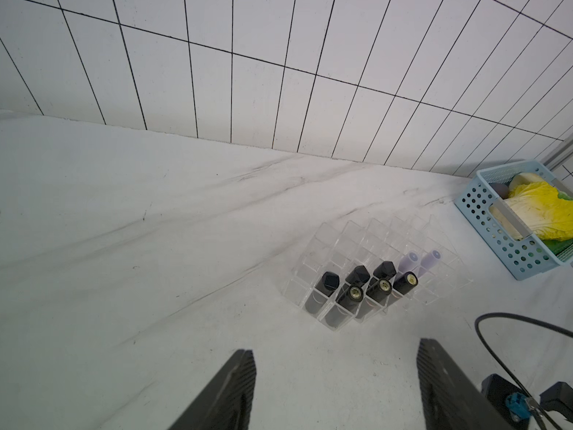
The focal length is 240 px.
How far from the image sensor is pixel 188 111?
439mm

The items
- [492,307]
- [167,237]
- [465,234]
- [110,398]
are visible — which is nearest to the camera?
[110,398]

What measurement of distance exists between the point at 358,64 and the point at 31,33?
43.1 centimetres

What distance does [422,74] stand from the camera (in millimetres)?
397

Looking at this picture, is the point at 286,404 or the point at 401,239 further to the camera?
the point at 401,239

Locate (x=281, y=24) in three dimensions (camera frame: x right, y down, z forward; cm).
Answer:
(-0.5, -24.9, 34.9)

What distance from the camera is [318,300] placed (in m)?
0.277

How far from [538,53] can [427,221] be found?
1.082ft

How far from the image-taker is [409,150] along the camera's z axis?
1.693 feet

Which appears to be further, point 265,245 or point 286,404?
point 265,245

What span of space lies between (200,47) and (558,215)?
26.89 inches

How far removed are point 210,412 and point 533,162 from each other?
772 mm

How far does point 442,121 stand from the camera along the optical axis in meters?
0.466

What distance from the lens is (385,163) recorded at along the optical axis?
54.2 centimetres

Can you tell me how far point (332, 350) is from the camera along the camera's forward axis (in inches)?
11.25

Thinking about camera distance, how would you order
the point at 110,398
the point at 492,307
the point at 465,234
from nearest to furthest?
the point at 110,398 < the point at 492,307 < the point at 465,234

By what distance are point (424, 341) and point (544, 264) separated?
1.534ft

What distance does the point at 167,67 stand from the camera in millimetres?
391

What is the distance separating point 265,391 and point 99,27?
0.457 m

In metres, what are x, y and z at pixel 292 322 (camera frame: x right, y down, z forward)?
(0.010, 0.122, 0.298)

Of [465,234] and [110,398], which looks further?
[465,234]

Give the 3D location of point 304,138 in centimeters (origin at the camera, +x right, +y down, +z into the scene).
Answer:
(4.0, -14.1, 48.6)

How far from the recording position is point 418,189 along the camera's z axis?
1.624ft
